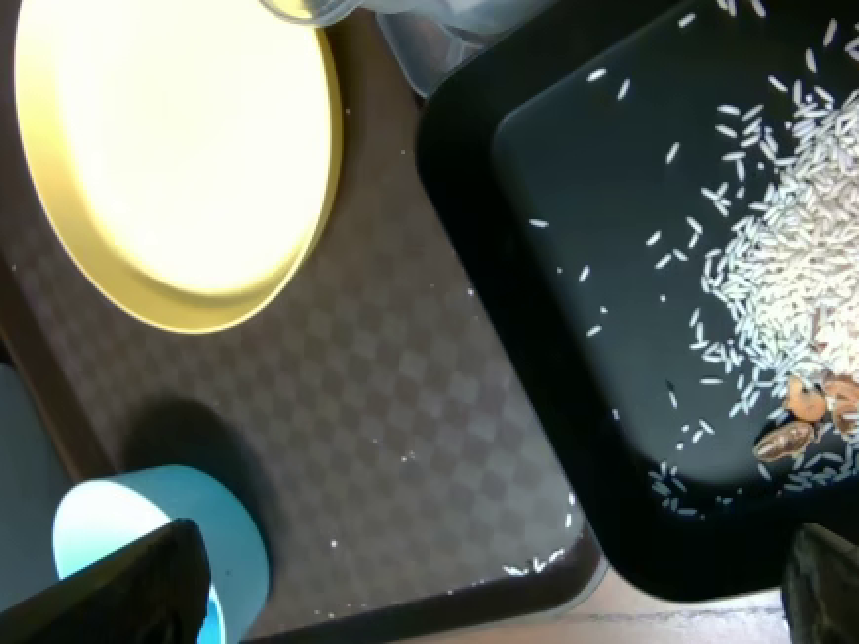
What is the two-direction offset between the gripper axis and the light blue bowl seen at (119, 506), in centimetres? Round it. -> Left: 18 cm / down: 13 cm
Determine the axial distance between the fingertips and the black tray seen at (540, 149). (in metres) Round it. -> ~0.17 m
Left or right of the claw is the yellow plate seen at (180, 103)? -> Left
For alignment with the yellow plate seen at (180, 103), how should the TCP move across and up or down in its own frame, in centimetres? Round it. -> Left: 14 cm / up: 5 cm
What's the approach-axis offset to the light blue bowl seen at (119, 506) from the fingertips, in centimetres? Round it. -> ~18 cm
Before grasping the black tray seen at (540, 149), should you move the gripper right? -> Yes
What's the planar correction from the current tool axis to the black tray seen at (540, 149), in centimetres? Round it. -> Right: 2 cm / up: 4 cm
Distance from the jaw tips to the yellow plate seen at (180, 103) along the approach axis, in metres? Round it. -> ~0.24 m
